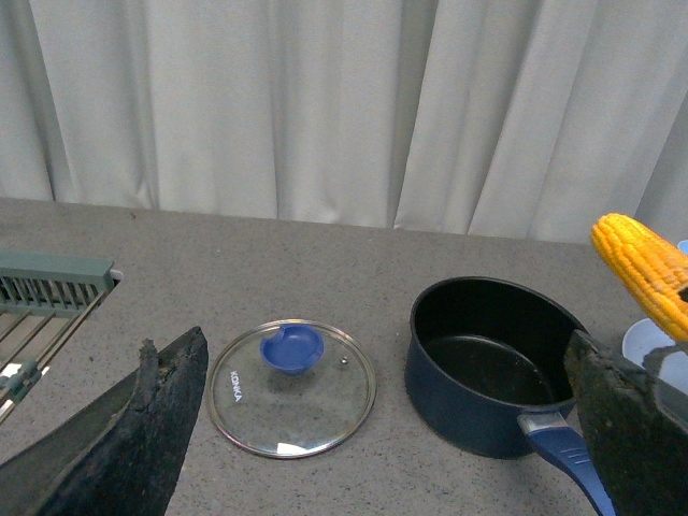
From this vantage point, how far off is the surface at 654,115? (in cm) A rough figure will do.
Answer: 60
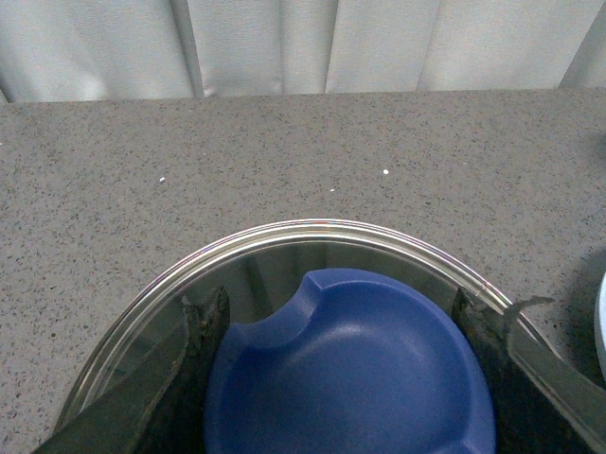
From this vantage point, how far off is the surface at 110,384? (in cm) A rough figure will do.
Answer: 13
